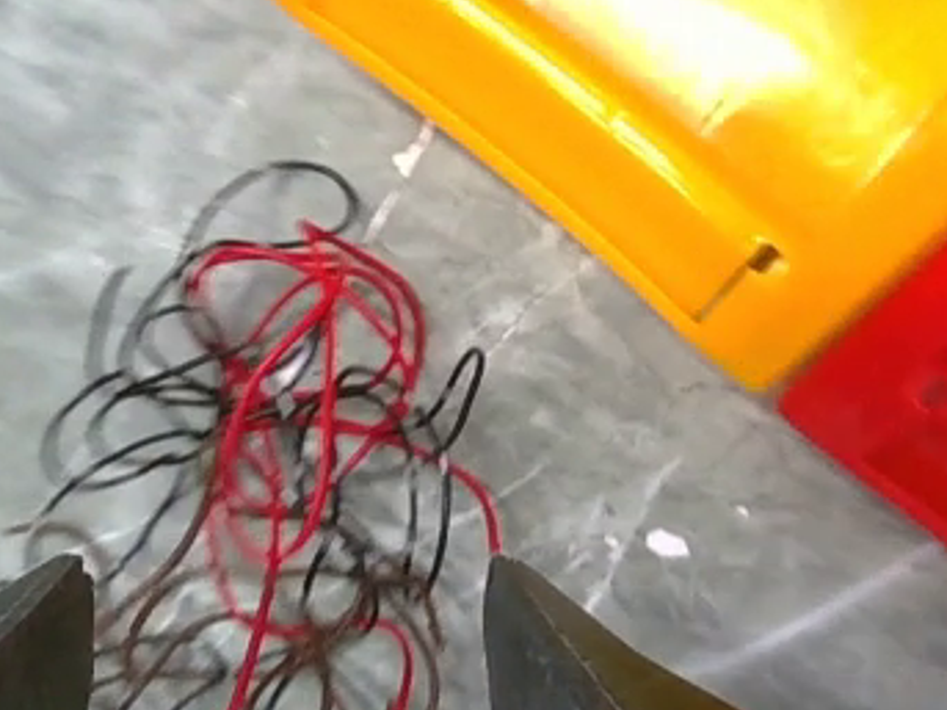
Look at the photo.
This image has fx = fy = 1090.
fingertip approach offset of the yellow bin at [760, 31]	9.9 centimetres
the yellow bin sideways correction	right by 8.2 centimetres
